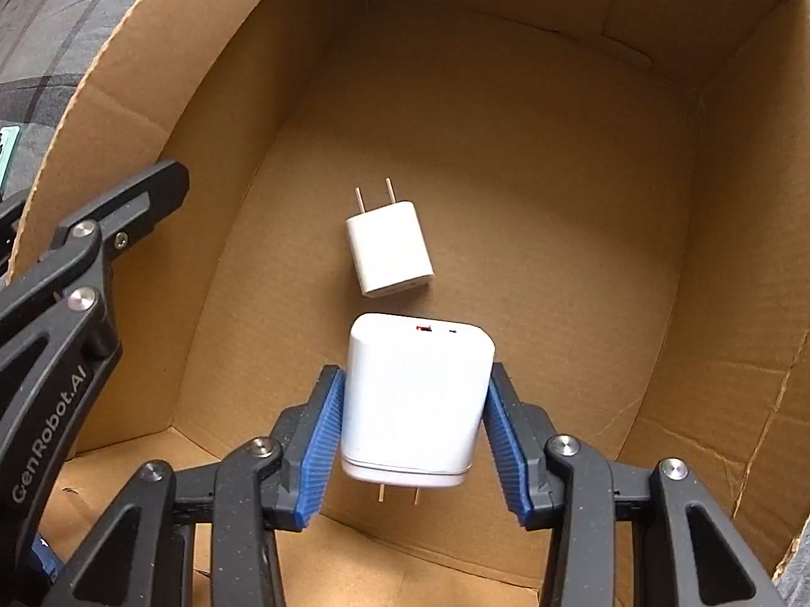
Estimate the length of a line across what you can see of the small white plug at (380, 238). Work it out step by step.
True size ≈ 2.6 cm
Opposite edges: (350, 247), (419, 227)
Size in the image = √((419 − 350)² + (247 − 227)²) = 72 px
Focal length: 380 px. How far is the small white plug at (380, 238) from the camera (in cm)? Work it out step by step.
Distance from the camera = focal length × true size / size in the image = 380 × 2.6 / 72 = 13.7 cm
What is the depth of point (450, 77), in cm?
16.7
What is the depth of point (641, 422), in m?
0.135
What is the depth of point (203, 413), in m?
0.163
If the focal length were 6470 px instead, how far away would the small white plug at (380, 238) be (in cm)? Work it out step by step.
Distance from the camera = focal length × true size / size in the image = 6470 × 2.6 / 72 = 233.6 cm
